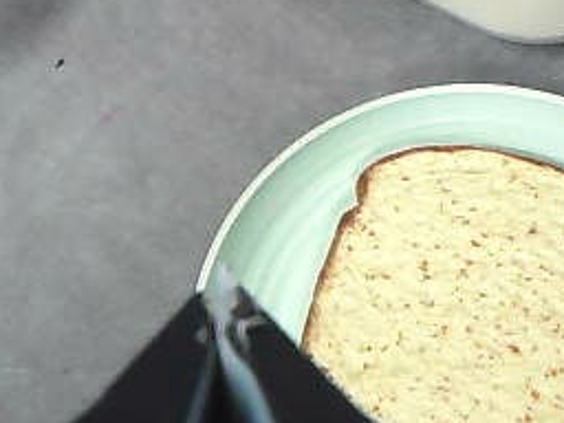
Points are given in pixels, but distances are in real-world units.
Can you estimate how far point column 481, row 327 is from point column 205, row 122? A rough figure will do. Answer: Roughly 6 in.
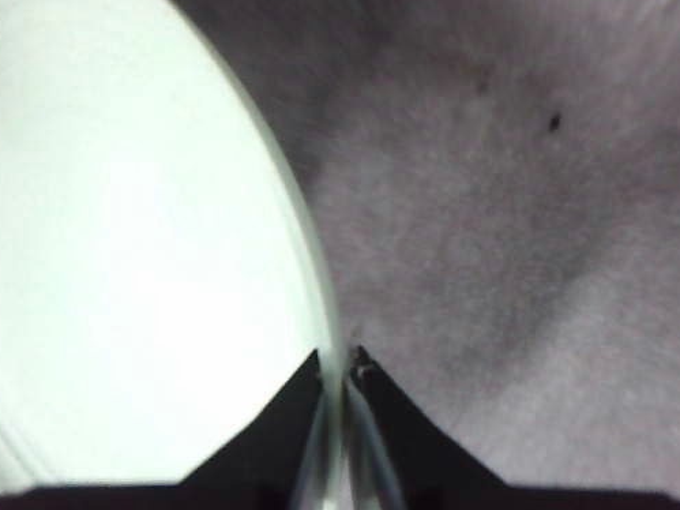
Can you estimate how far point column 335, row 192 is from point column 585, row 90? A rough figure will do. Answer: Roughly 3 in.
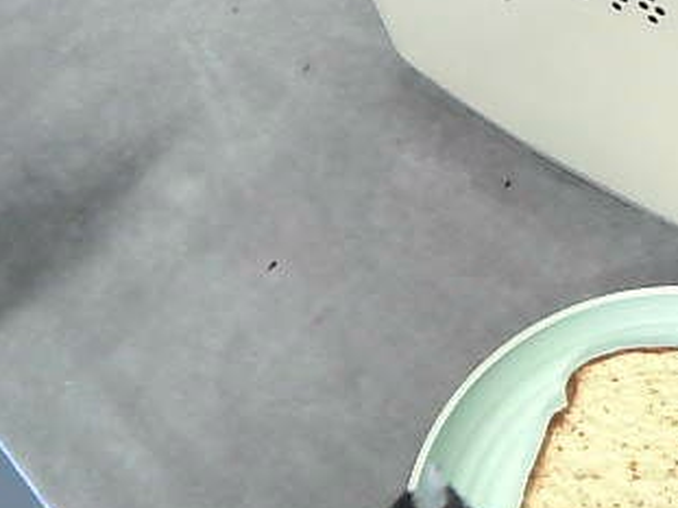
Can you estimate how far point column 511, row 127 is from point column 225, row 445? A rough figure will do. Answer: Roughly 8 in.
